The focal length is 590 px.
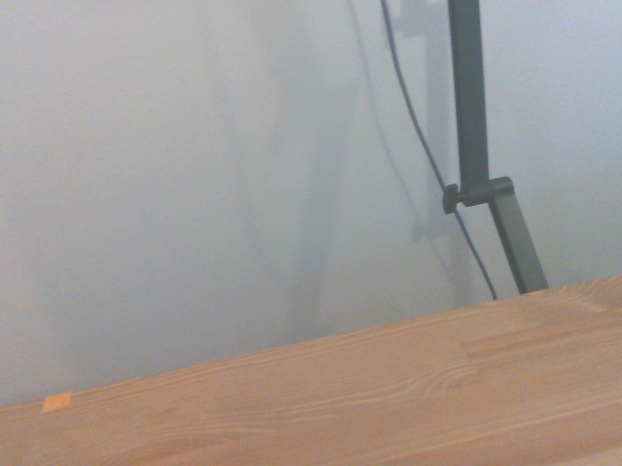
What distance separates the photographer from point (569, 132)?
0.789 m

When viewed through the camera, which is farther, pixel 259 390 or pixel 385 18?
pixel 385 18

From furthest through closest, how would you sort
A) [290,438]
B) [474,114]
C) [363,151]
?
[363,151] → [474,114] → [290,438]

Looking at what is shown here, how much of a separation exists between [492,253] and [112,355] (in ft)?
1.854

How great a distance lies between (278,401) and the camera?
46.0 cm

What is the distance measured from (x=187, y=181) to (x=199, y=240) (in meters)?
0.086

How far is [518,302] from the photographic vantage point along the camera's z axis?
1.746 feet

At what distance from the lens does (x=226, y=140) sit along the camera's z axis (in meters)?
0.713

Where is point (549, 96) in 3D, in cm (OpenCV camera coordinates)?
(30.8, -18.4, 75.7)

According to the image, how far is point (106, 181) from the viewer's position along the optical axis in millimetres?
710

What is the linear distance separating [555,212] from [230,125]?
1.578ft

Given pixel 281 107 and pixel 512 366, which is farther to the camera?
pixel 281 107

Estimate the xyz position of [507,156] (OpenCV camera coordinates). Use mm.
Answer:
(267, -112, 792)

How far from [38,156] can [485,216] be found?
58.2 cm

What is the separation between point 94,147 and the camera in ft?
2.257

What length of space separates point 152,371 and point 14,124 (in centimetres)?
39.2

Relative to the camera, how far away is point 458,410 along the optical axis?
441 millimetres

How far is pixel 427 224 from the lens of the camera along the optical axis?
82.7 cm

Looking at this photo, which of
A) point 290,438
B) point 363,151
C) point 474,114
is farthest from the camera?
point 363,151

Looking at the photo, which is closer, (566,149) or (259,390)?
(259,390)

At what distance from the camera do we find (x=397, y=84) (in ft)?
2.374

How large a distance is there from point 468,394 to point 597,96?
1.667ft

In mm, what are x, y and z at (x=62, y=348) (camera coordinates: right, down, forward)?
(-337, 149, 813)
